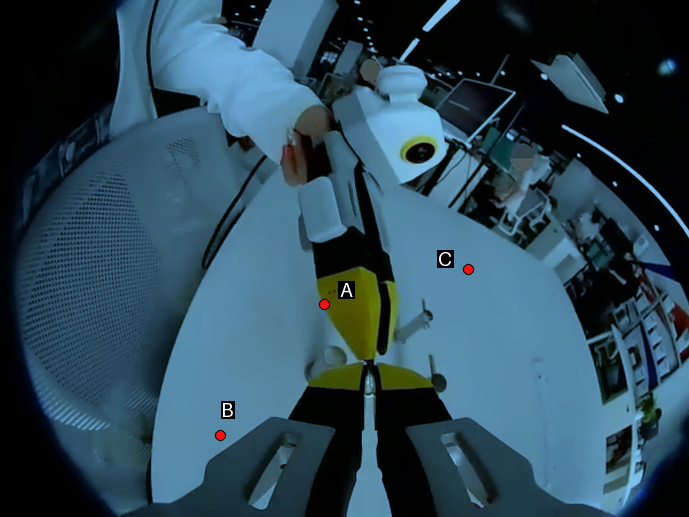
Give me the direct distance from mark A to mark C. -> 40.2 cm
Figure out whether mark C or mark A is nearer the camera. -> Mark A
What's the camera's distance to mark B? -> 12.7 cm
